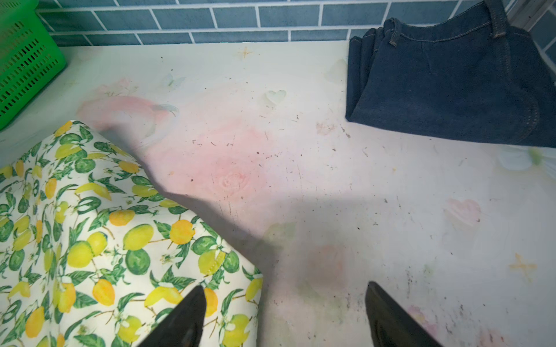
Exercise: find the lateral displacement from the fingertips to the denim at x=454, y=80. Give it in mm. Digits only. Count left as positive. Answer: -241
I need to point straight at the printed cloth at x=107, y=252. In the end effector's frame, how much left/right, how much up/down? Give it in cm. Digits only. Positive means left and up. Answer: [15.8, -4.7]
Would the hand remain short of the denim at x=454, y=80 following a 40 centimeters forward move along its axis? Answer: nope
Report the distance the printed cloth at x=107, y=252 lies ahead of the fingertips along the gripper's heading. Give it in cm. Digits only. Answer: 6.6
